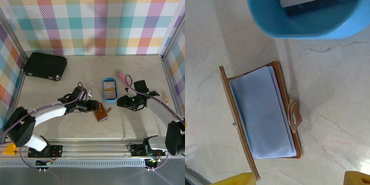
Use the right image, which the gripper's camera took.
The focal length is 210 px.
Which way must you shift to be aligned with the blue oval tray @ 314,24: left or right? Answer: Should be right.
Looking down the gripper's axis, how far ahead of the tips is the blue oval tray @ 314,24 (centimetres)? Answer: About 11.8 cm along the axis.
